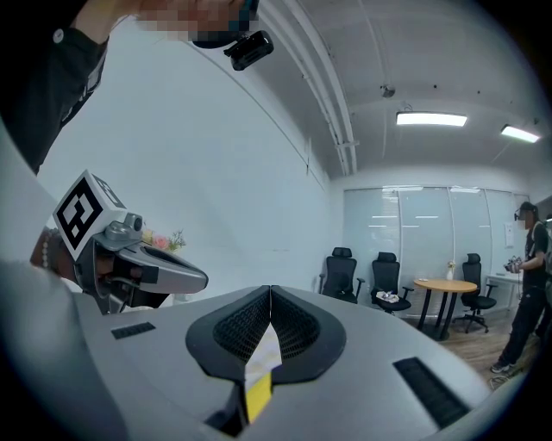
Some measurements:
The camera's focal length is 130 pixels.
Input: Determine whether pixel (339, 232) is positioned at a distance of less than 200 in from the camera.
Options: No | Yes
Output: Yes
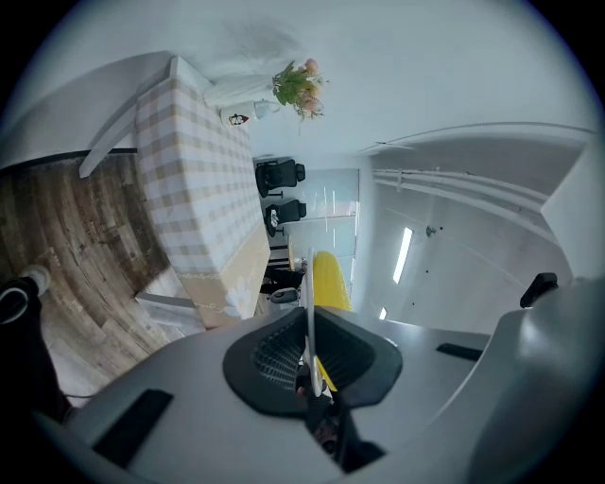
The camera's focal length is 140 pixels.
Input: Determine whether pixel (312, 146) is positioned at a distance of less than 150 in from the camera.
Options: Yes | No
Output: Yes
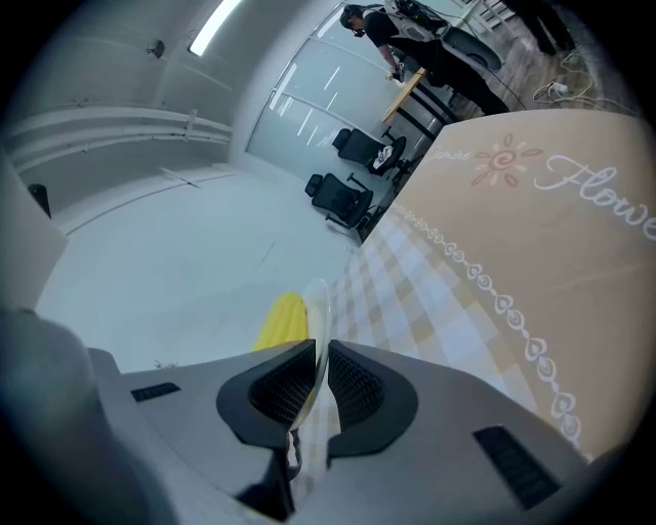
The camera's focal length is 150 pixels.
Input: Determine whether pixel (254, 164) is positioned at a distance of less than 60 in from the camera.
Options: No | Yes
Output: No
